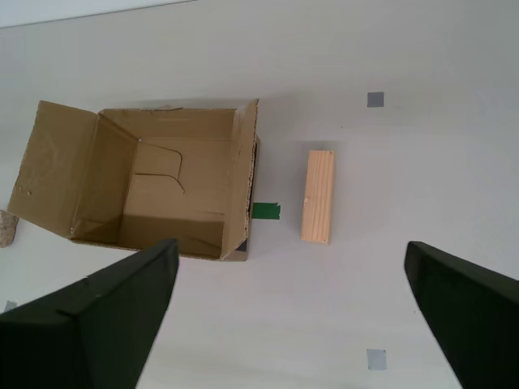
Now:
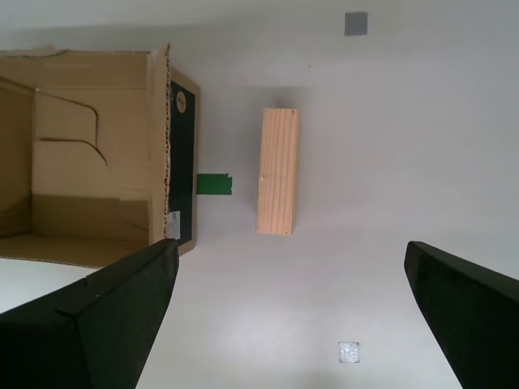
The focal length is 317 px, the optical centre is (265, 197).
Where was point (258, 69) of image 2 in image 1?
[303, 128]
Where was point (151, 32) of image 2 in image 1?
[227, 103]
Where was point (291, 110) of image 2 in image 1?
[329, 151]
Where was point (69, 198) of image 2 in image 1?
[151, 218]
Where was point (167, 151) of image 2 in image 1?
[252, 160]
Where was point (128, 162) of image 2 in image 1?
[201, 192]
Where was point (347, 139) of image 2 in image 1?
[371, 178]
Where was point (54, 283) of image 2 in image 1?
hidden
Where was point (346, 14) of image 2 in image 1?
[369, 92]
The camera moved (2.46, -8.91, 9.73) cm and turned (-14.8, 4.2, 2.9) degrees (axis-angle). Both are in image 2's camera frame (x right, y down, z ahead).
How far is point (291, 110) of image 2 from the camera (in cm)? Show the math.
In image 1: (329, 151)
Lens distortion: small
Without the rotation = (329, 151) rotated by (14.8, -4.2, -2.9) degrees = (304, 60)
Disparity in y = 60 − 110 = -50 px
Pixels from centre = 60 − 197 = -137 px
Depth = (focal length × move down − pixels from centre × move ahead) ÷ disparity = (317 × (-8.91) − (-137) × 9.73) ÷ (-50) = (-2824.47 − (-1333.01)) ÷ (-50) = -1491.46 ÷ (-50) = 29.8 cm
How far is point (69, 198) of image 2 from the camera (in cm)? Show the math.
In image 1: (151, 218)
Lens distortion: small
Without the rotation = (151, 218) rotated by (14.8, -4.2, -2.9) degrees = (121, 141)
Disparity in y = 141 − 198 = -57 px
Pixels from centre = 141 − 197 = -56 px
Depth = (focal length × move down − pixels from centre × move ahead) ÷ disparity = (317 × (-8.91) − (-56) × 9.73) ÷ (-57) = (-2824.47 − (-544.88)) ÷ (-57) = -2279.59 ÷ (-57) = 40.0 cm
